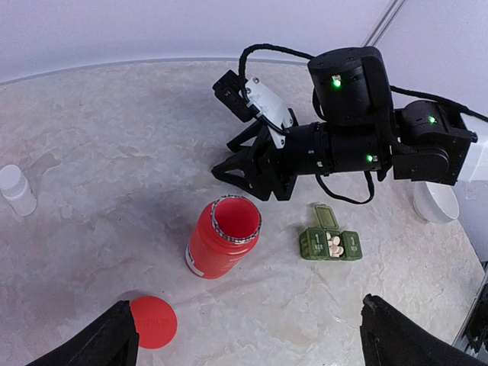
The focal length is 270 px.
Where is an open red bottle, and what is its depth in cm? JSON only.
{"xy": [224, 238], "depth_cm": 19.7}
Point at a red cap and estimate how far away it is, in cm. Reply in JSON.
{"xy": [152, 322], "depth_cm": 21.4}
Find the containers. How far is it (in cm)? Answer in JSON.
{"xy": [331, 244], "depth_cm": 33.3}
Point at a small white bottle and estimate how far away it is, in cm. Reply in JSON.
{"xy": [17, 189], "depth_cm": 20.0}
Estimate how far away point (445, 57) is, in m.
0.53
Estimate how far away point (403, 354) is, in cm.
6.1
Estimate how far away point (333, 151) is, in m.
0.26
